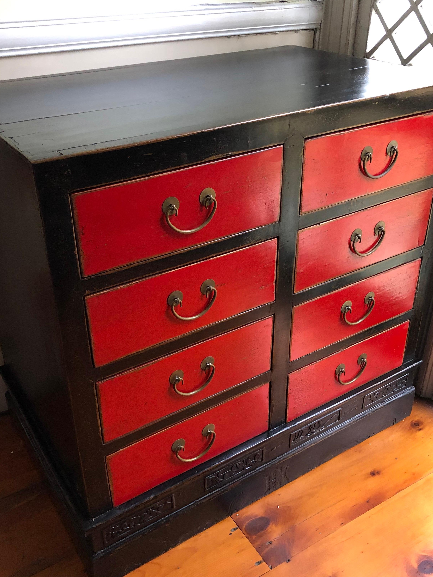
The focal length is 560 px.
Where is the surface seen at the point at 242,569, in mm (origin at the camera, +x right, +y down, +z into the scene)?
(53, 577, 1147)

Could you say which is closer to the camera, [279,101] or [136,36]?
[279,101]

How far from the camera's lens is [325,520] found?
1247 millimetres

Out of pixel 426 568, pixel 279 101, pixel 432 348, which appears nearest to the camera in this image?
pixel 279 101

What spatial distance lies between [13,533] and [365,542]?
762 mm

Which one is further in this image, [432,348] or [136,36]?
[432,348]

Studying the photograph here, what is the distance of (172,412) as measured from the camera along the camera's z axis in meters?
1.03

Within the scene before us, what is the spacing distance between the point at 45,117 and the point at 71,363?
393 mm

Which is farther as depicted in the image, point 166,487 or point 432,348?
point 432,348

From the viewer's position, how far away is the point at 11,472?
1.35 metres

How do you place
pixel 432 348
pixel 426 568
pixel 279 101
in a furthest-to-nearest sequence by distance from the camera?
pixel 432 348 > pixel 426 568 > pixel 279 101

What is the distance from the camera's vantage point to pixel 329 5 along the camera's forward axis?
1499mm

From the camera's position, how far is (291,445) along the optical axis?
1284 mm

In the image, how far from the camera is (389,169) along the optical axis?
1.08 meters

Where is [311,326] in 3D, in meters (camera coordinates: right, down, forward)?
(0.20, 0.08, 1.16)

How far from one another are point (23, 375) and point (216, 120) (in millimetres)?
738

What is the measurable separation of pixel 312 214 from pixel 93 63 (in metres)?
0.63

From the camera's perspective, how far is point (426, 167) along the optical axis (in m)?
1.15

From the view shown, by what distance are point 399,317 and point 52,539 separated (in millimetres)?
927

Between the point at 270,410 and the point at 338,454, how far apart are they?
323 millimetres

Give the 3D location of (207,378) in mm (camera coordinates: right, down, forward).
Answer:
(-18, 170, 1050)

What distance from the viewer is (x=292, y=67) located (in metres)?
1.20

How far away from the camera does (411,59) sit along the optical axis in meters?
1.36
